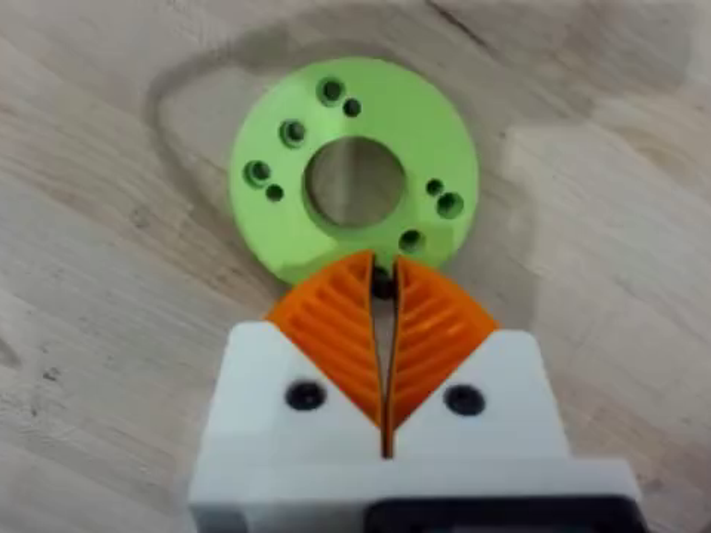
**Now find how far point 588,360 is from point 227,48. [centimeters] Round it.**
20 centimeters

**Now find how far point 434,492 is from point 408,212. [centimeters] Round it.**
12 centimeters

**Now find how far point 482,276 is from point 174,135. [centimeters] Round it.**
14 centimeters

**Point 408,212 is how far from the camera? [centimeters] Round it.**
20 centimeters

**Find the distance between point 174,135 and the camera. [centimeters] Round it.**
21 centimeters

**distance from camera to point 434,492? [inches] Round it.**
4 inches

